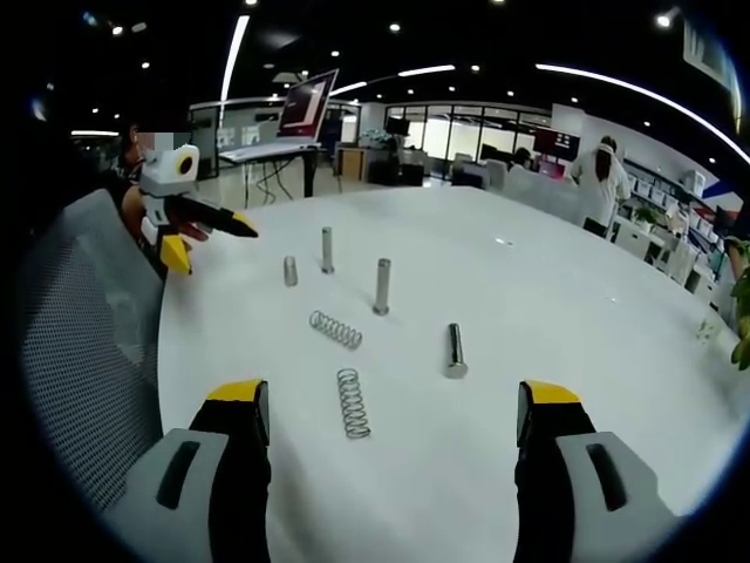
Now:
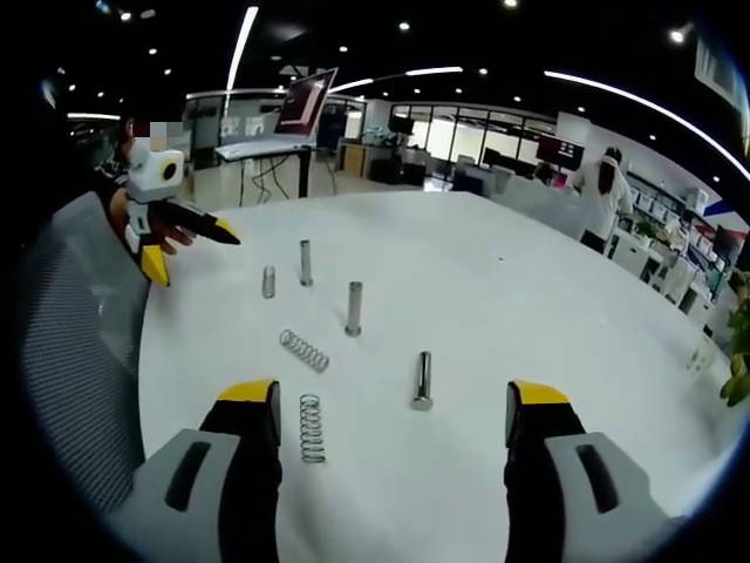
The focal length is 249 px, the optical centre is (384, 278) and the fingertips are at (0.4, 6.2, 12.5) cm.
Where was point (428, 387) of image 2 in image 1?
[461, 354]
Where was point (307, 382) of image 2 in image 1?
[341, 359]
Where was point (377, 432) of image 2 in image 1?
[417, 401]
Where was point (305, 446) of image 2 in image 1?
[348, 420]
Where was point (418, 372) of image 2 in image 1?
[449, 342]
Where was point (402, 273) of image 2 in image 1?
[418, 258]
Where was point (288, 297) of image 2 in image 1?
[310, 284]
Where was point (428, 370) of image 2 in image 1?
[459, 339]
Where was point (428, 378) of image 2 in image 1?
[460, 346]
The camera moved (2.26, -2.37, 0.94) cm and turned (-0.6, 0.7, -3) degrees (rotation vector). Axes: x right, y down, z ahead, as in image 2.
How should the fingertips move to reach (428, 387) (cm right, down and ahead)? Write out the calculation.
Same point in image 1: (461, 354)
Lens distortion: too large to triangulate
Depth by eye ≈ 18.8 cm
Right of the camera ≈ 3.6 cm
Down from the camera ≈ 9.0 cm
Offset = (right, down, depth) - fingertips = (3.6, 9.0, 18.8) - (0.4, 6.2, 12.5) = (3.2, 2.8, 6.3) cm
Between the fingers? no
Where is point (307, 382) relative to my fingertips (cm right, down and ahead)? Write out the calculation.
Same point in image 1: (341, 359)
Lens distortion: too large to triangulate
Depth by eye ≈ 18.8 cm
Right of the camera ≈ -6.5 cm
Down from the camera ≈ 8.8 cm
Offset = (right, down, depth) - fingertips = (-6.5, 8.8, 18.8) - (0.4, 6.2, 12.5) = (-6.9, 2.6, 6.3) cm
Between the fingers? no
